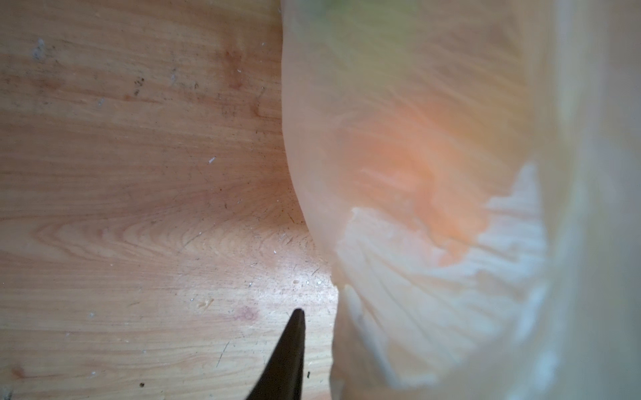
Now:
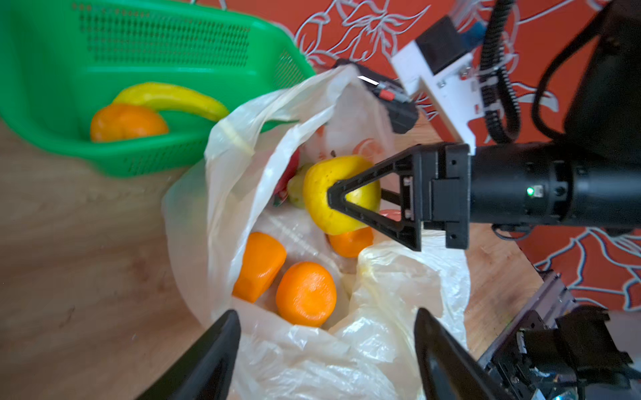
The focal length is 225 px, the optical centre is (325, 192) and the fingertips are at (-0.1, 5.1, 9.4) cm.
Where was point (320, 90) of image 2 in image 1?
out of view
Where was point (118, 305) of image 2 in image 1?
[197, 106]
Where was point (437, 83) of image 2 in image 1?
out of view
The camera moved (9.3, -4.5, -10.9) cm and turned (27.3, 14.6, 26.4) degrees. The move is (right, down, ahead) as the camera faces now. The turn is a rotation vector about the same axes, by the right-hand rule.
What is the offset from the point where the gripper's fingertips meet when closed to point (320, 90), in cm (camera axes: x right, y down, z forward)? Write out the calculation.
Match in image 1: out of view, so can't triangulate
Estimated depth ≈ 20.6 cm
Right of the camera ≈ -0.5 cm
Down from the camera ≈ -8.8 cm
Offset = (right, down, depth) − fingertips = (-0.5, -8.8, 20.6) − (-0.1, 5.1, 9.4) = (-0.4, -13.9, 11.2) cm
If I closed now, would that point be between the fingertips? no
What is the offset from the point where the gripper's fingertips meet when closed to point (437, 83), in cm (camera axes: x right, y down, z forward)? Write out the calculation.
Match in image 1: out of view, so can't triangulate
Estimated depth ≈ 16.0 cm
Right of the camera ≈ 7.9 cm
Down from the camera ≈ -7.3 cm
Offset = (right, down, depth) − fingertips = (7.9, -7.3, 16.0) − (-0.1, 5.1, 9.4) = (8.0, -12.4, 6.6) cm
If I closed now, would that point be between the fingertips? no
